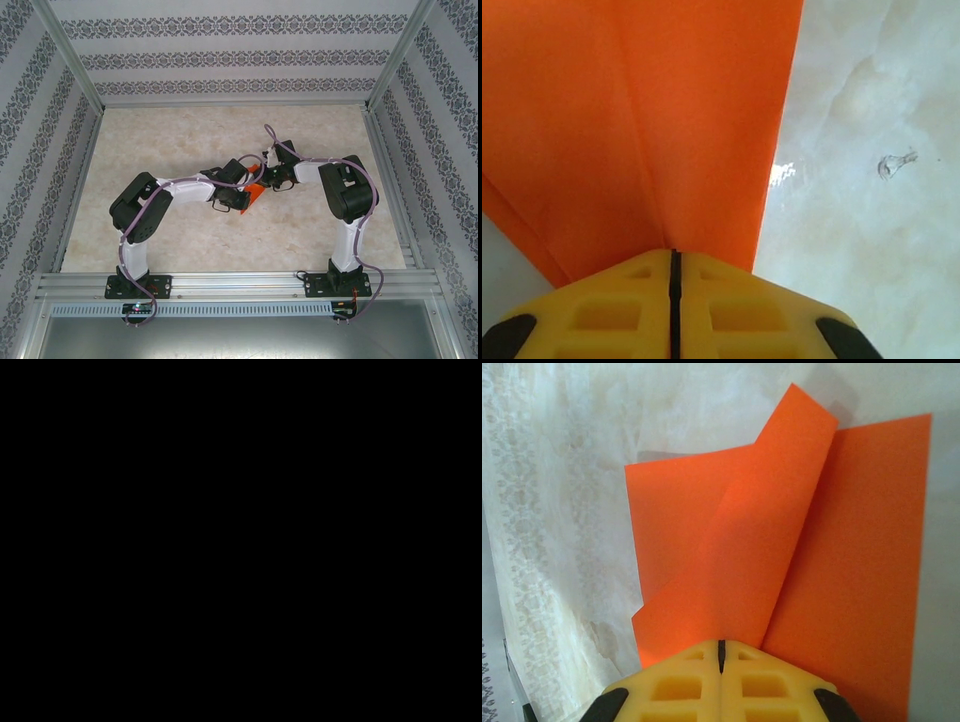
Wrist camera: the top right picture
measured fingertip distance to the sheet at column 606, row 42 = 53 mm.
